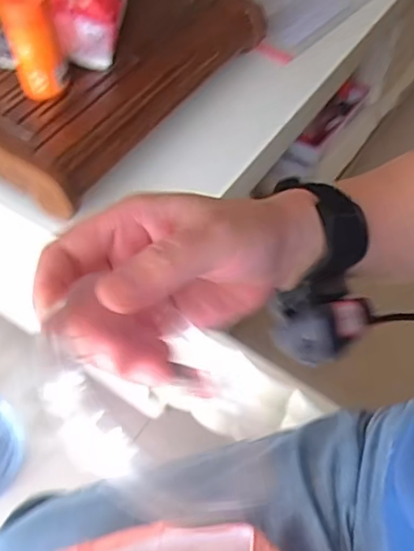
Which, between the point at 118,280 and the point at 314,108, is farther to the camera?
the point at 314,108

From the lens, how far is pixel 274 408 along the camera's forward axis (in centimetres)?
62.6

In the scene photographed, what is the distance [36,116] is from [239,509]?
0.466 meters

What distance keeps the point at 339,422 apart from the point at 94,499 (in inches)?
9.26

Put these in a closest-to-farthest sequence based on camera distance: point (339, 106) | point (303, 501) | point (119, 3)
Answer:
point (303, 501), point (119, 3), point (339, 106)

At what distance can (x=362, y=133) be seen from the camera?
1205 mm

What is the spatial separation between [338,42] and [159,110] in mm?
323

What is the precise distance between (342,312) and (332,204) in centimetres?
6.1

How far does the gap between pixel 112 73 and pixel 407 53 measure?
0.926 metres

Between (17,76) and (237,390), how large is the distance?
44.0cm

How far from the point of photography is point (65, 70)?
0.622m

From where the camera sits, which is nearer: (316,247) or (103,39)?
(316,247)

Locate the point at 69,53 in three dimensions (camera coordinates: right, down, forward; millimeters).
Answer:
(-156, -250, 629)

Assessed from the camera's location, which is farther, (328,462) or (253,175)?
(253,175)

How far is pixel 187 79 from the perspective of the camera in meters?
0.679

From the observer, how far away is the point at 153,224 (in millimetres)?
230

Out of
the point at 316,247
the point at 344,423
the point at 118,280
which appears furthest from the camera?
the point at 344,423

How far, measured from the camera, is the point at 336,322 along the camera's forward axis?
30.4 centimetres

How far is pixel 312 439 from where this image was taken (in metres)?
0.483

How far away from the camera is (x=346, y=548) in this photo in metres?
0.431

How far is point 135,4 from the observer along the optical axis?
722 mm

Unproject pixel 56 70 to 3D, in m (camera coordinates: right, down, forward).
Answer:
(-0.167, -0.227, 0.614)

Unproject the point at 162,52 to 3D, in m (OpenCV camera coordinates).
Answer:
(-0.054, -0.267, 0.672)
